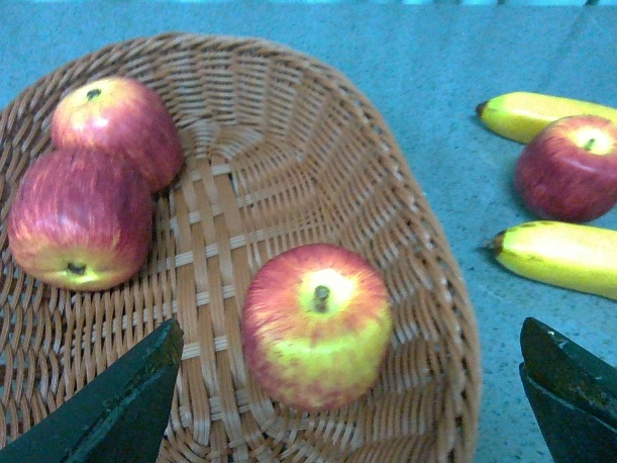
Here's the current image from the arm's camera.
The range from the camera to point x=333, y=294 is 16.4 cm.
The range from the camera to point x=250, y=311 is 16.4 cm.
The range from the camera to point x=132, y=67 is 28.2 cm.
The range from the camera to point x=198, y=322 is 22.4 cm.
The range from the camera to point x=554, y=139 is 25.6 cm.
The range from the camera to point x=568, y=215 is 26.3 cm.
